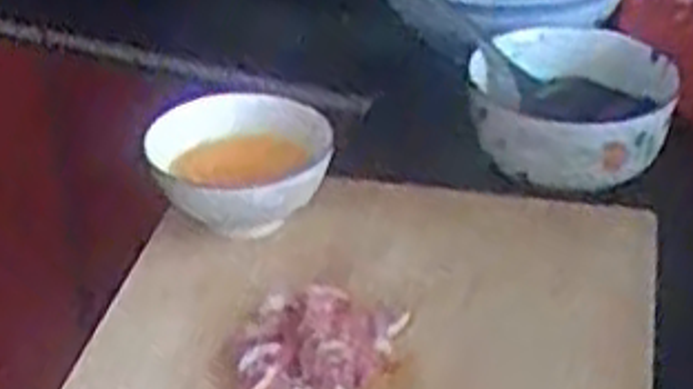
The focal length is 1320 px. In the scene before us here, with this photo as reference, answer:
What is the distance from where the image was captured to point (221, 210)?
2.703ft

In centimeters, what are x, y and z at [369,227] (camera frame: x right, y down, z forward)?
(1.6, 2.2, 88.5)

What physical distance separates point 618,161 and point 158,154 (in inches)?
12.28

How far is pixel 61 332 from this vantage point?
1.614 metres

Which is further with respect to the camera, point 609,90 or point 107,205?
point 107,205

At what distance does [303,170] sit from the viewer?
87.3 cm

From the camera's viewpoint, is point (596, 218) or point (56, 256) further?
point (56, 256)

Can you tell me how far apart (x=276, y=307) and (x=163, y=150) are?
14.1cm

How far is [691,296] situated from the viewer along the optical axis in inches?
41.69

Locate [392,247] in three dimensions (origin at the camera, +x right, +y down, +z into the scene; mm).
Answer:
(30, 35, 868)

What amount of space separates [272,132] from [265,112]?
29mm

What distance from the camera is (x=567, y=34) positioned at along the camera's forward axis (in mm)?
945

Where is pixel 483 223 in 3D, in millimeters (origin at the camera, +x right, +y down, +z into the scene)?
(85, 18, 822)

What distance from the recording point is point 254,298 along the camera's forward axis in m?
0.826

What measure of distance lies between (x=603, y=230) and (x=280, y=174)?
212 mm

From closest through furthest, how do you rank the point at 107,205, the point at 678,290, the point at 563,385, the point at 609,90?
the point at 563,385
the point at 609,90
the point at 678,290
the point at 107,205

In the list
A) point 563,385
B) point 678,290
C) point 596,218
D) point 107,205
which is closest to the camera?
point 563,385

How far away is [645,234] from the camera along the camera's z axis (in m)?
0.866

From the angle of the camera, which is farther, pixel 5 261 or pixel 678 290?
pixel 5 261

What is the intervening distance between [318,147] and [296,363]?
18.8 cm

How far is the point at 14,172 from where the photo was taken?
160.1 cm

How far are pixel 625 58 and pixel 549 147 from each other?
0.264 feet

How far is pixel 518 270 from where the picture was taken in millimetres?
792
